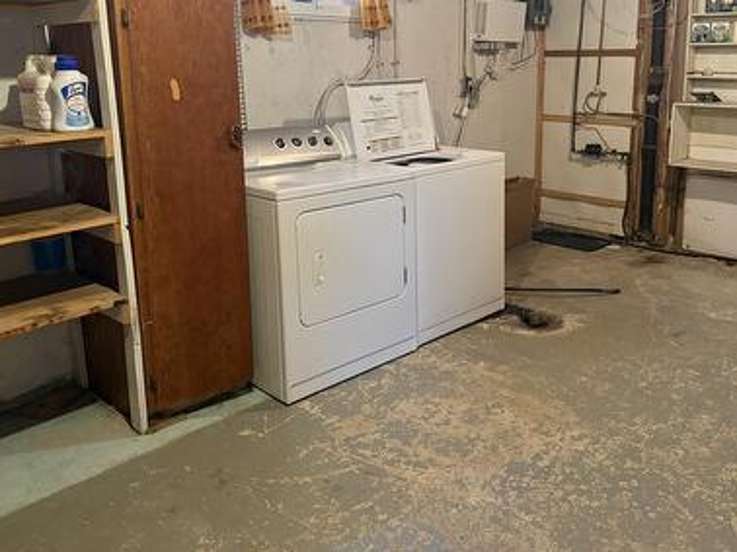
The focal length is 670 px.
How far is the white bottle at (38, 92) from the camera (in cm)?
214.5
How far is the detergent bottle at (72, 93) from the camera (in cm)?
210.5
